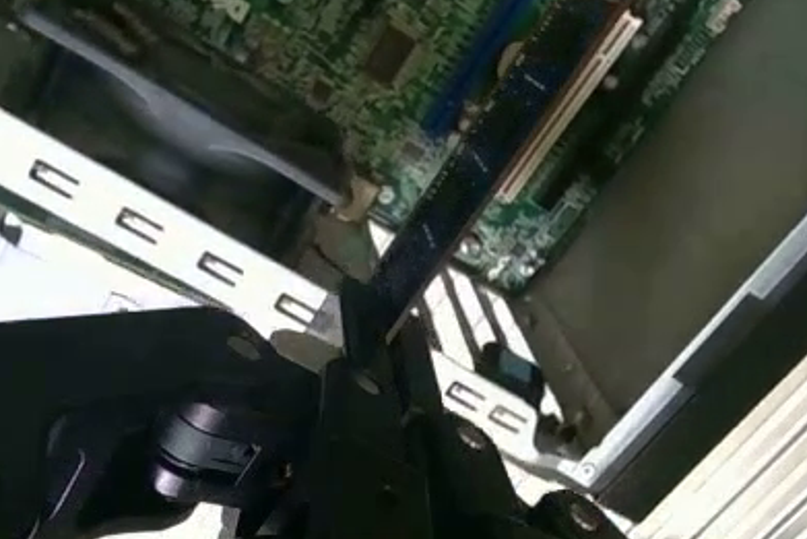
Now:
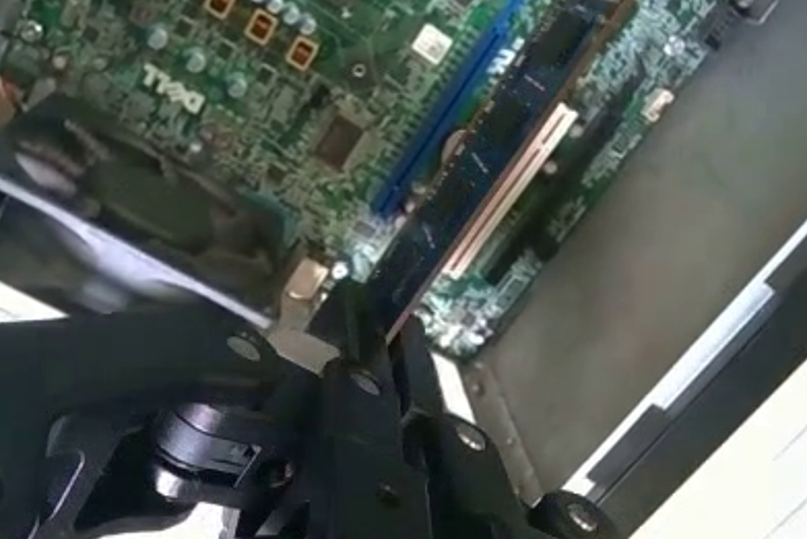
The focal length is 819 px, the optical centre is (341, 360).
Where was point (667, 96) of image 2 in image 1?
[735, 4]
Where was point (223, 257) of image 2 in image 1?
[286, 143]
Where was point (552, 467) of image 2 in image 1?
[617, 392]
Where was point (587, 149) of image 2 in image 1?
[649, 62]
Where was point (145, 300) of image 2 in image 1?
[210, 175]
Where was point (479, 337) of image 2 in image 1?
[530, 268]
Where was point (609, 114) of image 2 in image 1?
[673, 25]
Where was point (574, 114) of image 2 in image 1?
[638, 23]
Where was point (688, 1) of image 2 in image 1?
out of view
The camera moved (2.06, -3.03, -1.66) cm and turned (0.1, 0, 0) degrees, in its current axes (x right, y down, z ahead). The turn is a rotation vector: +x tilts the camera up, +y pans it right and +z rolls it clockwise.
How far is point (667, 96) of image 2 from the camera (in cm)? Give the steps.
Match in image 1: (735, 4)
Lens distortion: small
With the camera's turn undone = (735, 4) rotated by (-0.1, 0, 0) degrees = (735, 6)
Disparity in y = 6 - 96 = -90 px
Pixels from centre = 6 - 360 = -354 px
Depth = (focal length × move down - pixels from centre × move ahead) / disparity = (819 × (-3.03) - (-354) × (-1.66)) / (-90) = (-2481.57 - 587.64) / (-90) = -3069.21 / (-90) = 34.1 cm
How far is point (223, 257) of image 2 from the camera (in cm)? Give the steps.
Match in image 1: (286, 143)
Lens distortion: small
With the camera's turn undone = (286, 143) rotated by (-0.1, 0, 0) degrees = (286, 145)
Disparity in y = 145 - 257 = -112 px
Pixels from centre = 145 - 360 = -215 px
Depth = (focal length × move down - pixels from centre × move ahead) / disparity = (819 × (-3.03) - (-215) × (-1.66)) / (-112) = (-2481.57 - 356.9) / (-112) = -2838.47 / (-112) = 25.3 cm
